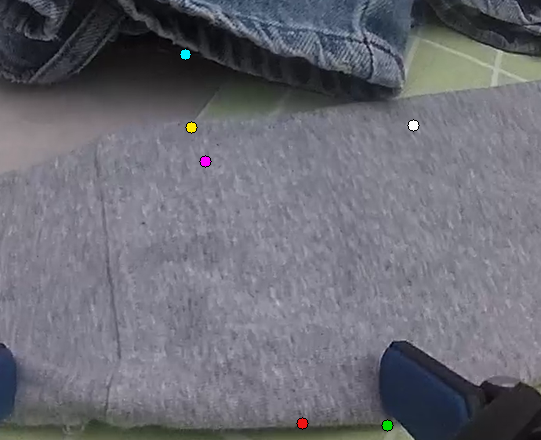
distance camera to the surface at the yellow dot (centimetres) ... 20.7
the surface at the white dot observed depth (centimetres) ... 21.6
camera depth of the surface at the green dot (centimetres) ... 15.0
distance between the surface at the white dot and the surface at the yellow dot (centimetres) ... 8.3
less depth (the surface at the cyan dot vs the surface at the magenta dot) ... surface at the magenta dot
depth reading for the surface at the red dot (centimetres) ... 14.6
